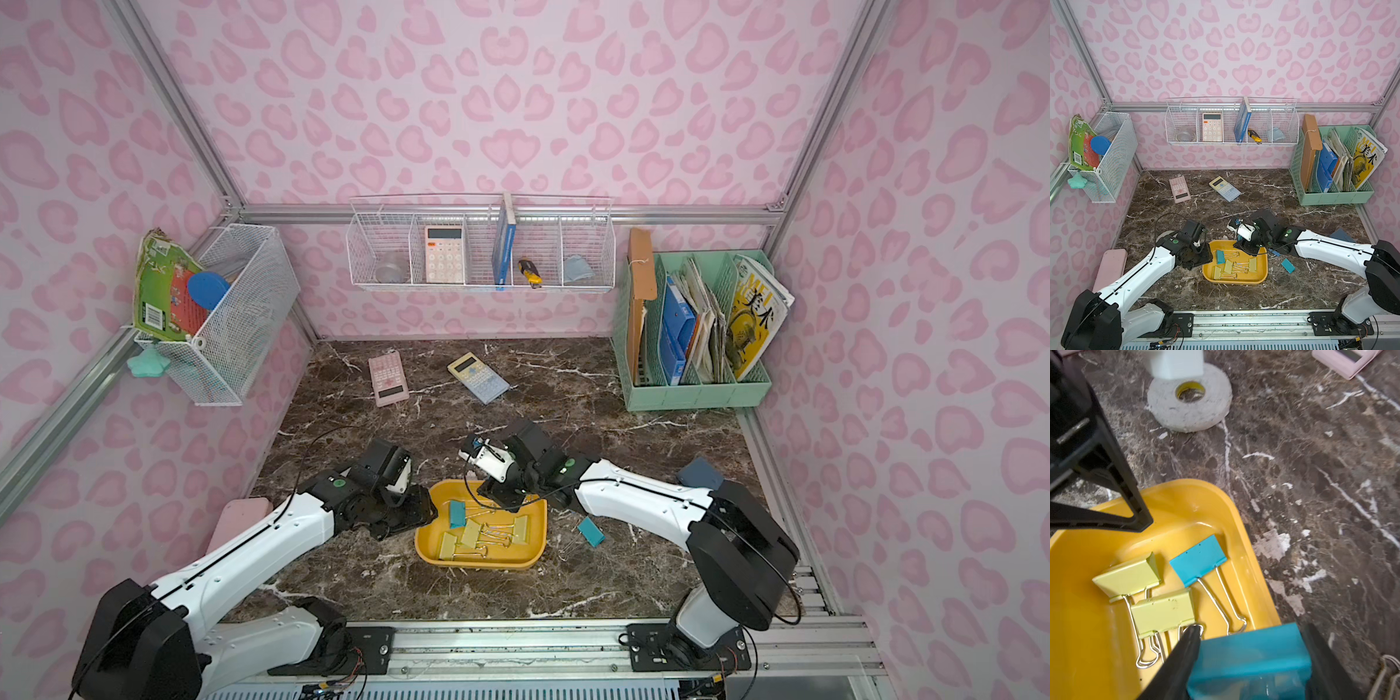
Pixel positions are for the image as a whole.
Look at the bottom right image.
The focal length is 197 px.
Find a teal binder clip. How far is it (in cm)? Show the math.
Pixel: (1250, 656)
Edges: (1196, 661), (1311, 661)
Size in pixels = 1311 - 1196 = 115 px
Physical size ≈ 4.6 cm
Depth = focal length × physical size / size in pixels = 197 × 4.6 / 115 = 7.9 cm
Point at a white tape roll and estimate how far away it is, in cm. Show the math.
Pixel: (1189, 398)
Edges: (1151, 412), (1231, 388)
Size in pixels = √((1231 - 1151)² + (412 - 388)²) = 84 px
Physical size ≈ 11.7 cm
Depth = focal length × physical size / size in pixels = 197 × 11.7 / 84 = 27.4 cm
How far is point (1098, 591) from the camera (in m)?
0.20
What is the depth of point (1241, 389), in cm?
30.2
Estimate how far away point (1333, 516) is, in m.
0.24
